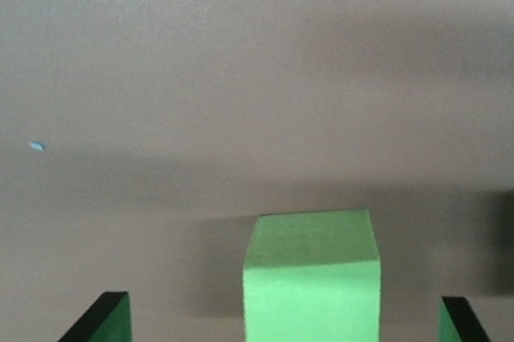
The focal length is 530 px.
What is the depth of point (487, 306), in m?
0.30
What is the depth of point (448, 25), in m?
0.26
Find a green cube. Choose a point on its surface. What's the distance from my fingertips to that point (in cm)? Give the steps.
Where the fingertips would meet: at (285, 321), depth ≈ 16.4 cm
Green cube: at (311, 262), depth ≈ 22.8 cm
Forward = object depth - fingertip depth = 22.8 - 16.4 = 6.4 cm
Right of the fingertips ≈ 0.8 cm
Down from the fingertips ≈ -0.1 cm
Straight-line distance = √(forward² + right² + down²) = √(6.4² + 0.8² + (-0.1)²) = 6.5 cm
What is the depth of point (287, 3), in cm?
25.8
